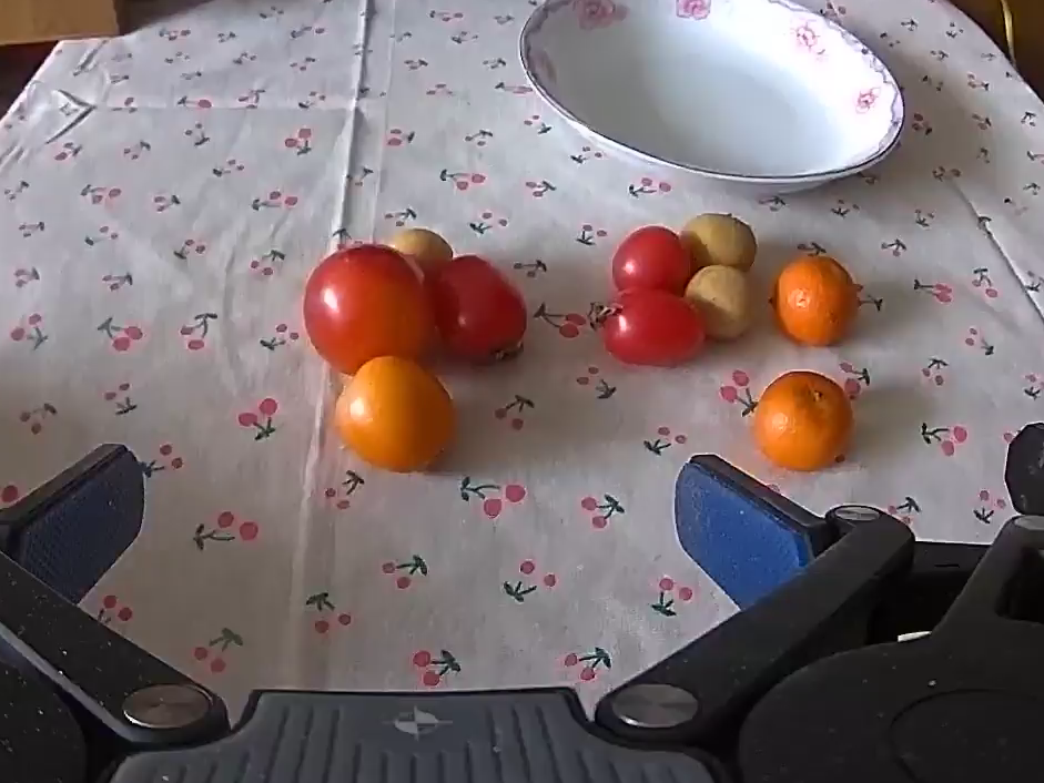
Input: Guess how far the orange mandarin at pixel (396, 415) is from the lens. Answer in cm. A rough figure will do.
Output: about 23 centimetres
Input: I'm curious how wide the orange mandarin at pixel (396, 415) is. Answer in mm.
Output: about 35 millimetres
